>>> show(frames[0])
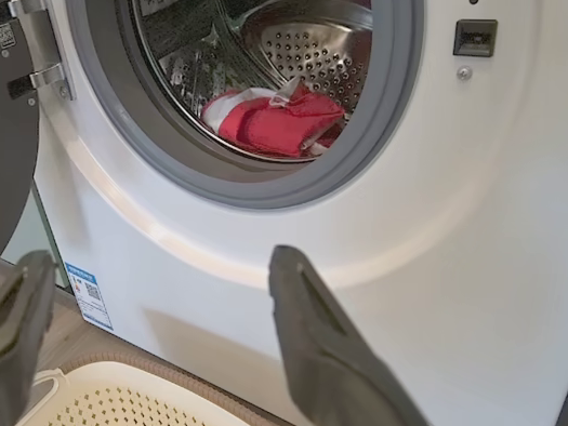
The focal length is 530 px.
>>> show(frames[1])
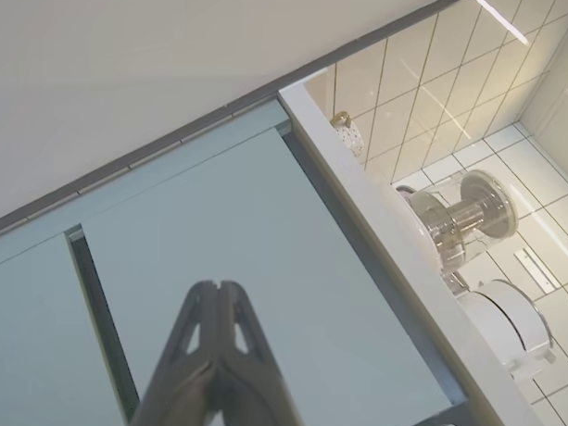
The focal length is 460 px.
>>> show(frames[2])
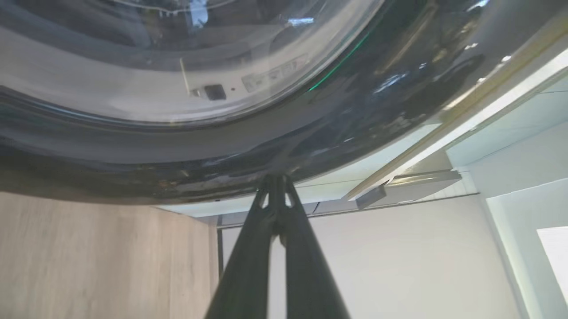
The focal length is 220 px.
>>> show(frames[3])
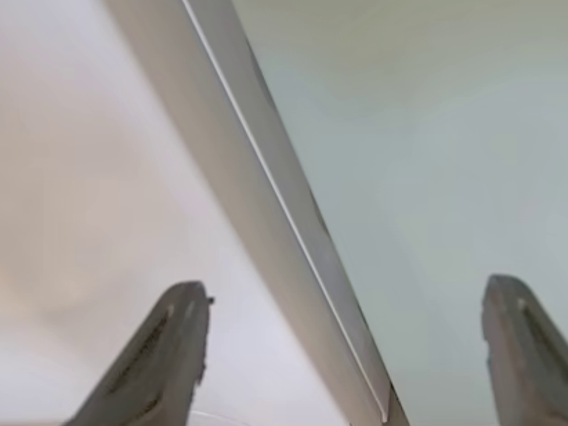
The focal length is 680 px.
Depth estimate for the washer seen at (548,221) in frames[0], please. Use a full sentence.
Measured from the camera, the washer seen at (548,221) in frames[0] is 37 centimetres away.

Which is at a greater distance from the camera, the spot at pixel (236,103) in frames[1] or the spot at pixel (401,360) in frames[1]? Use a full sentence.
Measured from the camera, the farther of the spot at pixel (236,103) in frames[1] and the spot at pixel (401,360) in frames[1] is the spot at pixel (236,103) in frames[1].

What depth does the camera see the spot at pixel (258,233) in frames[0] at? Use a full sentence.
From where the picture was taken, the spot at pixel (258,233) in frames[0] is about 53 centimetres away.

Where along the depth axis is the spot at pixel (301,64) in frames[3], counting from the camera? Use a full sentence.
Along the camera's viewing axis, the spot at pixel (301,64) in frames[3] is 23 centimetres out.

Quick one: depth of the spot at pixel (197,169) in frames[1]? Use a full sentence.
The range from the camera to the spot at pixel (197,169) in frames[1] is 76 centimetres.

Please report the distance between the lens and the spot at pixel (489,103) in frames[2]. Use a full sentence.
From where the picture was taken, the spot at pixel (489,103) in frames[2] is about 32 centimetres away.

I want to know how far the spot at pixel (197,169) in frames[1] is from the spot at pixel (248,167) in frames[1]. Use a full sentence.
A straight line from the spot at pixel (197,169) in frames[1] to the spot at pixel (248,167) in frames[1] would be 9 centimetres long.

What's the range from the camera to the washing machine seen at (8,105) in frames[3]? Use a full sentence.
The washing machine seen at (8,105) in frames[3] has a depth from the camera of 25 centimetres.

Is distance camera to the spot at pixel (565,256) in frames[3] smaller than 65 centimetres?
Yep

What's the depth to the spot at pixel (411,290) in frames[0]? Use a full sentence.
The distance between the lens and the spot at pixel (411,290) in frames[0] is 45 centimetres.

